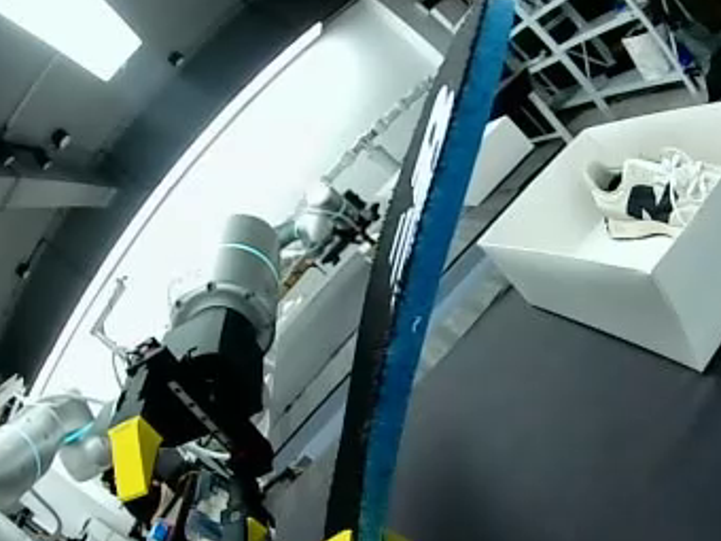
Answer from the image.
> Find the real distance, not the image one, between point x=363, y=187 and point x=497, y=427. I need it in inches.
150.8 inches.
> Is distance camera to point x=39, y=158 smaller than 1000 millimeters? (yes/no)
No.
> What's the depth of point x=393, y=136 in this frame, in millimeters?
4477 millimeters.
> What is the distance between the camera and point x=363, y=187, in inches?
166.9 inches.
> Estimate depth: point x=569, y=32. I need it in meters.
3.437 meters.
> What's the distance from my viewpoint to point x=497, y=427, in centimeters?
54.5 centimeters.
